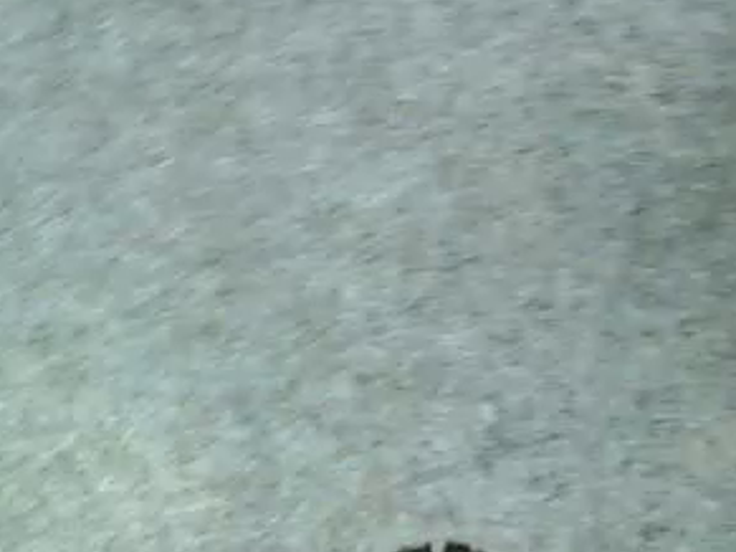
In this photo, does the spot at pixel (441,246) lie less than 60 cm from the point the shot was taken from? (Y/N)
Y.
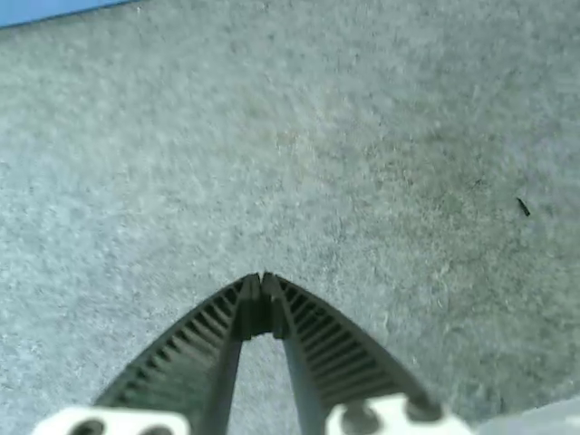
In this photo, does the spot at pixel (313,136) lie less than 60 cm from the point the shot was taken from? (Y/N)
Y.
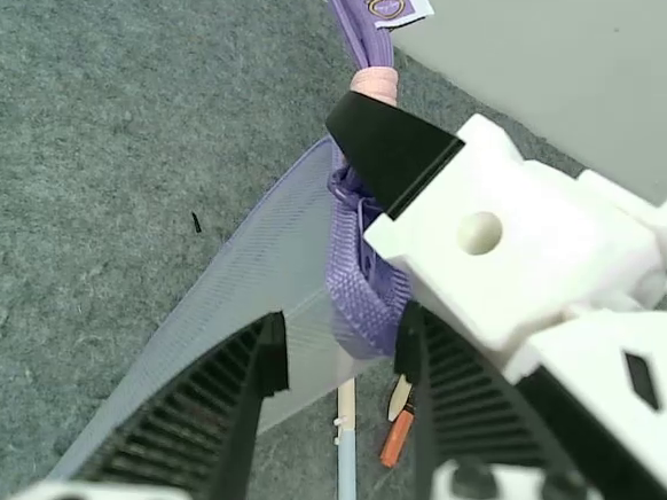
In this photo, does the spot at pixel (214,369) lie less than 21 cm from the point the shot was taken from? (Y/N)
Y.
